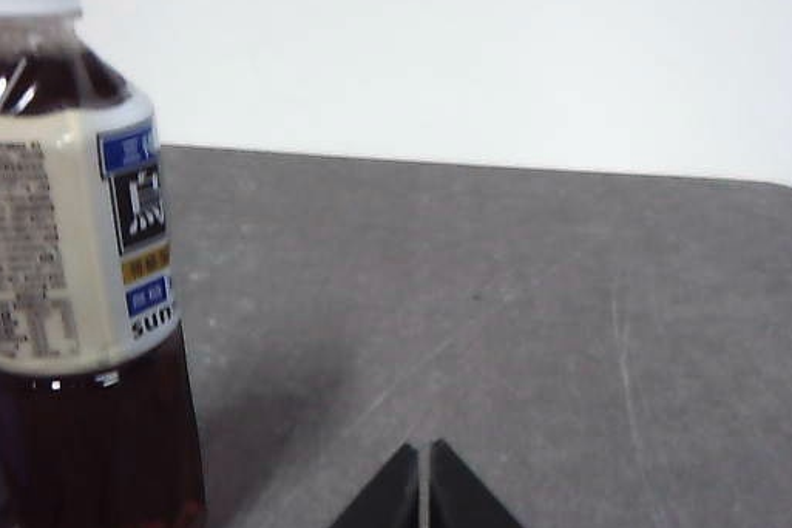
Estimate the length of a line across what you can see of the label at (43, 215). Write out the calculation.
Actual size ≈ 7.0 cm
Opposite edges: (31, 118), (63, 372)
Size in the image = √((63 − 31)² + (372 − 118)²) = 256 px
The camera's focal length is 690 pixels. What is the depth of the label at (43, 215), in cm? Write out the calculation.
Distance = focal length × actual size ÷ size in the image = 690 × 7.0 ÷ 256 = 18.9 cm
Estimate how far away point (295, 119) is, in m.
0.69
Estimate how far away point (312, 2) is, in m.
0.63
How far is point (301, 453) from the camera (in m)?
0.32
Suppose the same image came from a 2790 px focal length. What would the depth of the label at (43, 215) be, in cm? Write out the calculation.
Distance = focal length × actual size ÷ size in the image = 2790 × 7.0 ÷ 256 = 76.3 cm
